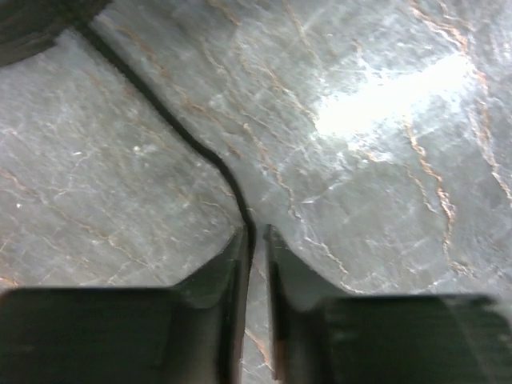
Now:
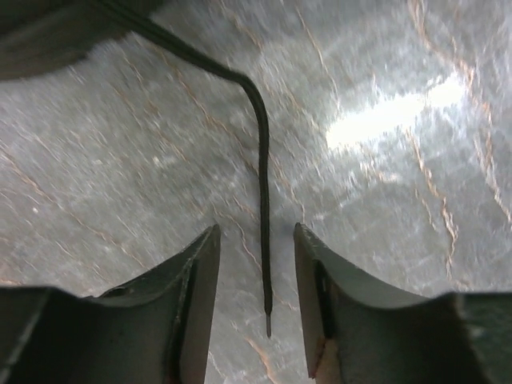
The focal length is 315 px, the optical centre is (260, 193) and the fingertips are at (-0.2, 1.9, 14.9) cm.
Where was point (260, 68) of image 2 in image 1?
[237, 46]
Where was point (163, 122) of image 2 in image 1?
[141, 109]
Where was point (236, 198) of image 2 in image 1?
[221, 184]
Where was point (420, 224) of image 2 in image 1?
[414, 205]
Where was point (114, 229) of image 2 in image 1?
[99, 221]
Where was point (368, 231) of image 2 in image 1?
[360, 214]
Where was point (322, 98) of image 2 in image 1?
[304, 75]
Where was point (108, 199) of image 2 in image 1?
[91, 191]
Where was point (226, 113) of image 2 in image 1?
[205, 95]
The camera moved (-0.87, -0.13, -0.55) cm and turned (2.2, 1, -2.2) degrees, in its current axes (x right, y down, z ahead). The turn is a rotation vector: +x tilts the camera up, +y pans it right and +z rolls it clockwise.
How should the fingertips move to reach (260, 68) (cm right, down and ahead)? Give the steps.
In image 1: (237, 46)
Lens distortion: small
Corrected for the turn = (237, 46) rotated by (-2.2, -1, 2.2) degrees = (237, 59)
Parallax in x = 237 - 260 = -23 px
Pixels from centre = 237 - 260 = -23 px
Depth = (focal length × move right - pixels from centre × move ahead) / parallax = (315 × (-0.87) - (-23) × (-0.55)) / (-23) = (-274.05 - 12.65) / (-23) = -286.7 / (-23) = 12.5 cm
Right of the camera = (x - centre x) × depth / focal length = (260 - 260) × 12.5 / 315 = 0.0 cm
Down from the camera = (y - centre y) × depth / focal length = (68 - 193) × 12.5 / 315 = -5.0 cm
From the fingertips = (right, down, depth) - fingertips = (0.0, -5.0, 12.5) - (-0.2, 1.9, 14.9) = (0.2, -6.9, -2.4) cm
Is that point where the fingertips would close? no
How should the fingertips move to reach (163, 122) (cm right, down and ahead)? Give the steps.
In image 1: (141, 109)
Lens distortion: small
Corrected for the turn = (141, 109) rotated by (-2.2, -1, 2.2) degrees = (139, 117)
Parallax in x = 139 - 163 = -24 px
Pixels from centre = 139 - 260 = -121 px
Depth = (focal length × move right - pixels from centre × move ahead) / parallax = (315 × (-0.87) - (-121) × (-0.55)) / (-24) = (-274.05 - 66.55) / (-24) = -340.6 / (-24) = 14.2 cm
Right of the camera = (x - centre x) × depth / focal length = (163 - 260) × 14.2 / 315 = -4.4 cm
Down from the camera = (y - centre y) × depth / focal length = (122 - 193) × 14.2 / 315 = -3.2 cm
From the fingertips = (right, down, depth) - fingertips = (-4.4, -3.2, 14.2) - (-0.2, 1.9, 14.9) = (-4.2, -5.1, -0.7) cm
Is that point where the fingertips would close? no
